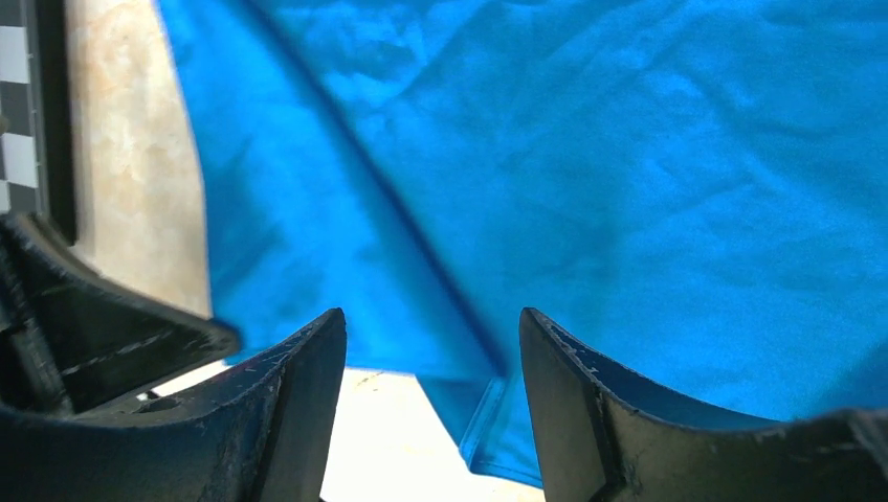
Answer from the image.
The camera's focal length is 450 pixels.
Moving straight along its axis, the tool tip reaches the level of the cloth at column 599, row 161 after 8 centimeters.
In the gripper's forward direction, the gap from the tips to the checkered board at column 20, row 173 measures 18 centimeters.
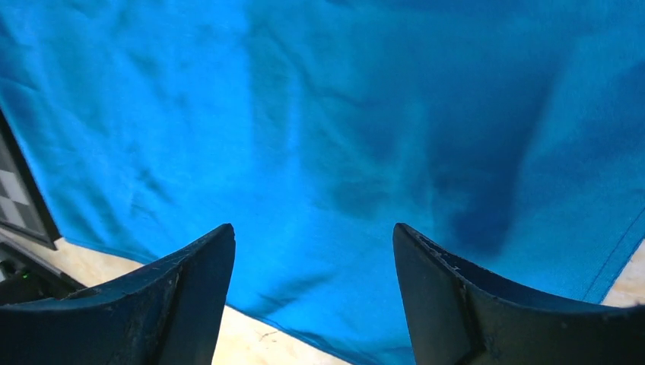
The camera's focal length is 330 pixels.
Moving straight along its axis, the tool tip reaches the level of the cloth at column 319, row 121 after 5 centimeters.
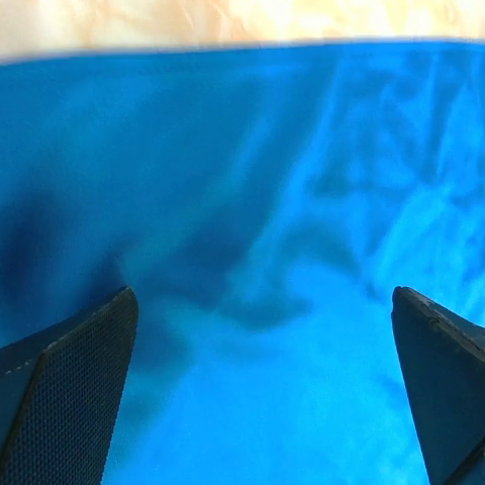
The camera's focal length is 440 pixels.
Moving straight along its axis, the tool tip reaches the level of the cloth at column 259, row 182 after 6 centimeters.
